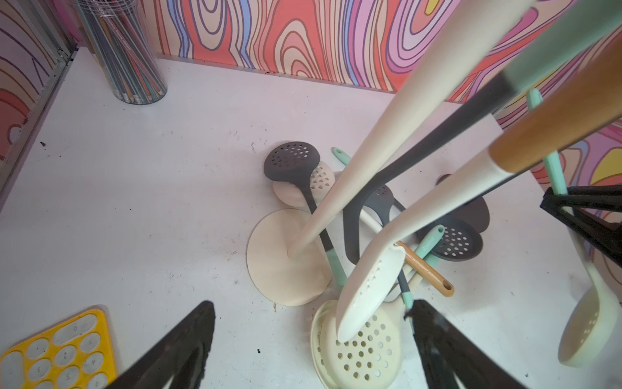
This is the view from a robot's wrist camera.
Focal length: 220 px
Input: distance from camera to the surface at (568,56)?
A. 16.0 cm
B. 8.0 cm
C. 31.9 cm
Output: B
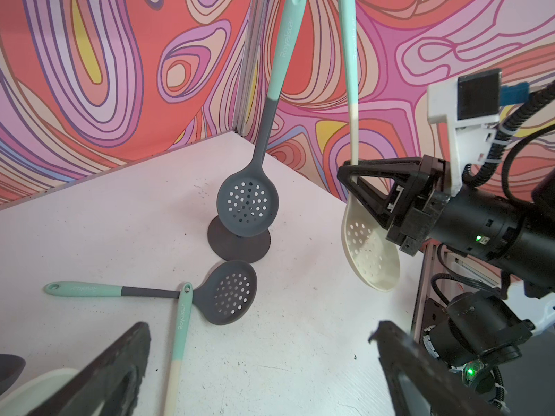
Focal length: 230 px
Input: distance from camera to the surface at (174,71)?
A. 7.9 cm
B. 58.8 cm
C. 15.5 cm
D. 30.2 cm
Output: B
